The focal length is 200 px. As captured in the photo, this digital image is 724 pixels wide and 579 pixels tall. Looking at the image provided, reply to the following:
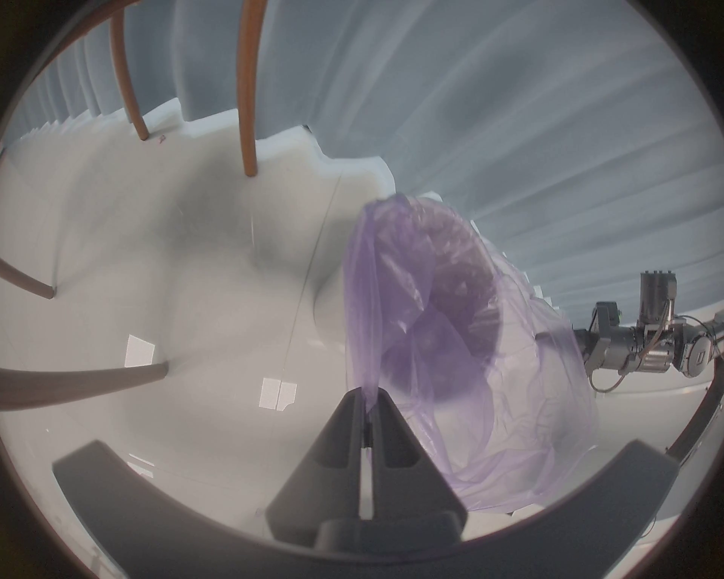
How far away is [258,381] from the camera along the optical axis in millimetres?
300

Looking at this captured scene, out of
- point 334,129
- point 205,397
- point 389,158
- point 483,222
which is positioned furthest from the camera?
point 483,222

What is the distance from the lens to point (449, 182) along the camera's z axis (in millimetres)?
475

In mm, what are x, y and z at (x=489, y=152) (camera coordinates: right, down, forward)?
(303, -326, 349)

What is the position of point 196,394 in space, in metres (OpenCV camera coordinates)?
(-0.284, 0.181, 0.247)

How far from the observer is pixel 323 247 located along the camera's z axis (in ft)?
1.300

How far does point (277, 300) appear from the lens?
0.340 m

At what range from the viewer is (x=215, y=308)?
290 mm

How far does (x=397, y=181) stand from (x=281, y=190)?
28.3 cm

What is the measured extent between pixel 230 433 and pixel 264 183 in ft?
1.627

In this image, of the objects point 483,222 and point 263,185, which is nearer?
point 263,185

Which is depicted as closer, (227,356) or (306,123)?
(227,356)

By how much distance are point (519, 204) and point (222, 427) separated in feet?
2.952

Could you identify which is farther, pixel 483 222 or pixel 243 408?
pixel 483 222

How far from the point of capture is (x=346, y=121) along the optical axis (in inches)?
11.82

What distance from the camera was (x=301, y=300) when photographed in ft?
1.180

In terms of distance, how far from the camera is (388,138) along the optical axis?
0.390 meters

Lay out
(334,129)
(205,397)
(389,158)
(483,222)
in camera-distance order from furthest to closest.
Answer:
(483,222) → (389,158) → (334,129) → (205,397)

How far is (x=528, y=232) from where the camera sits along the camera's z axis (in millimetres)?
481

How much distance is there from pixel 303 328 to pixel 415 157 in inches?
17.34

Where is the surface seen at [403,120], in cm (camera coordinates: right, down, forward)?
(9.4, -37.3, 34.2)

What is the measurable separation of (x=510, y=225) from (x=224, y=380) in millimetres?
834

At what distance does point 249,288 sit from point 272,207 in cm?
17.3
